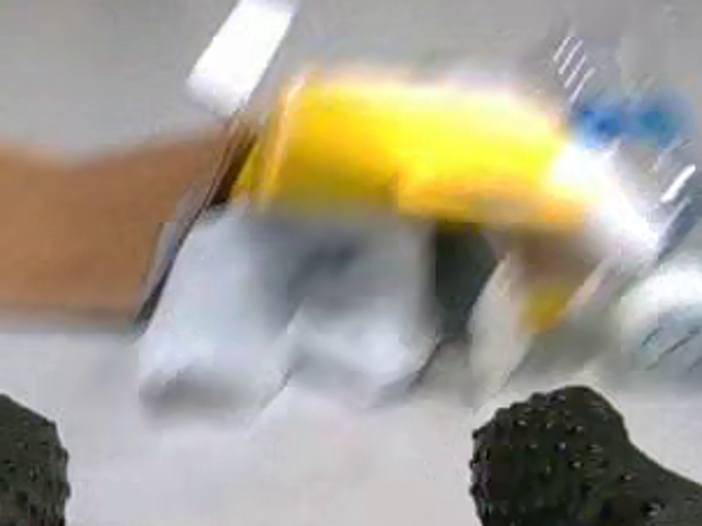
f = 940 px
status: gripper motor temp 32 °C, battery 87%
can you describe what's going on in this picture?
it's a very blurry view of a pale surface with a bright yellow thing lying over some whitish, greyish shapes in the middle. there's a brown shape coming in from the left, a blue patch at the upper right, and two dark, bumpy gripper fingertips at the bottom. the blur makes it hard to say exactly what most of the things are.
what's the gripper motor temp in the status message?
the gripper motor is at 32 °c.
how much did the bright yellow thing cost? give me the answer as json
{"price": null, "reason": "can't tell the price from the photo"}
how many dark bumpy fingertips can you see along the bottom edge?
two of them
Figure out whether the yellow packet seen at [434, 151] or the spot at pixel [5, 228] is nearer the camera. Answer in JSON.
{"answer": "yellow packet seen at [434, 151]"}
